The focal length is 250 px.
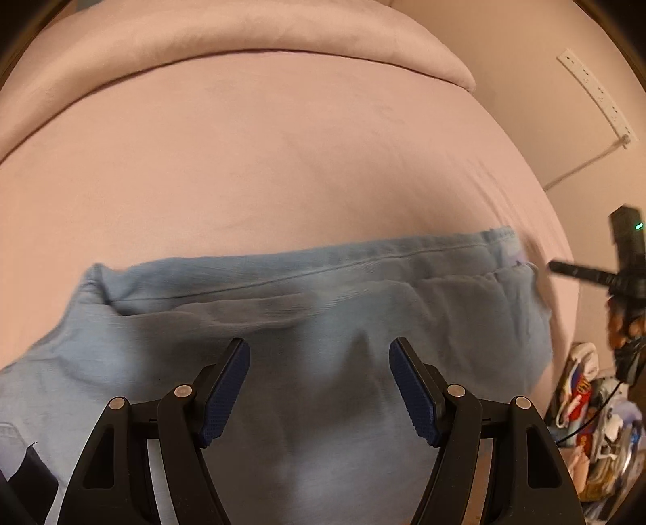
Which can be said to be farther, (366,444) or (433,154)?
(433,154)

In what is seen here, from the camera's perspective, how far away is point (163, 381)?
10.0cm

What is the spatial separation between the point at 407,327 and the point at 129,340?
166 mm

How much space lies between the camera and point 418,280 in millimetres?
169

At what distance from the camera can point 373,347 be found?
0.14 m

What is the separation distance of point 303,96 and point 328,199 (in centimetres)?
13.7

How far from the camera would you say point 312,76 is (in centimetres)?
23.2

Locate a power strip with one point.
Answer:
[594,93]

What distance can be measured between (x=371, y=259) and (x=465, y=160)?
0.800 feet

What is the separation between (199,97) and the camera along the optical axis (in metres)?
0.17

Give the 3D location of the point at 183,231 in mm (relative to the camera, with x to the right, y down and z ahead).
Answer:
(-87, -26, 135)

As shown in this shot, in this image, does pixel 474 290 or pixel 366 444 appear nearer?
pixel 366 444

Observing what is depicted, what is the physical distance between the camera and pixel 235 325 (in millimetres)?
120

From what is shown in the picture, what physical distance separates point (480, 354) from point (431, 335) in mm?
58

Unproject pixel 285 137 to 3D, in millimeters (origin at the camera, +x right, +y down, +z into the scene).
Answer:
(-32, -114, 184)

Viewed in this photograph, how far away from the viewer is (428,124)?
0.897ft

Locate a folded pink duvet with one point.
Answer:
[242, 44]

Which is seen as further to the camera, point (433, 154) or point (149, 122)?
point (433, 154)

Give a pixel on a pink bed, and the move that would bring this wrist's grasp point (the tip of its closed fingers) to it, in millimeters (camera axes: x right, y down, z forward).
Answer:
(282, 161), offset (-31, -120, 44)

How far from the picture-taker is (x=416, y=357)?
9.2cm
